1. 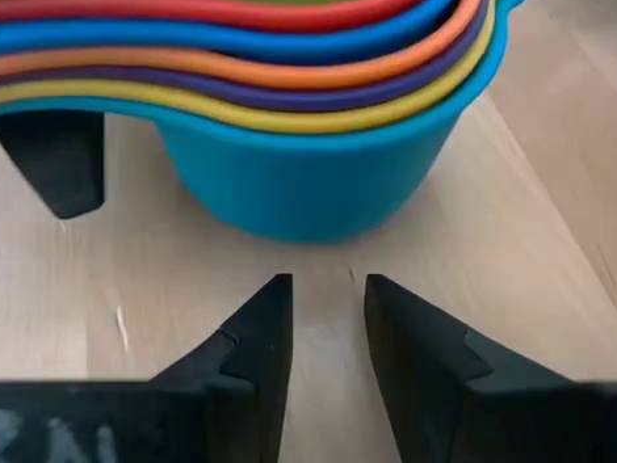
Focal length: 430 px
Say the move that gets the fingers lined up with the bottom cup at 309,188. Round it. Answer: left by 0.01 m, then up by 0.03 m
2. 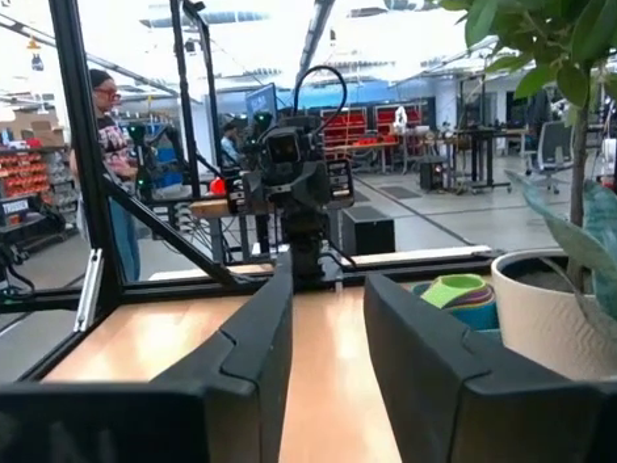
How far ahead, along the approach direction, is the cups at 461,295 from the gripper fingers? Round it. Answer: 0.33 m
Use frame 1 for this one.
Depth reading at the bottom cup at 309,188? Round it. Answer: 0.09 m
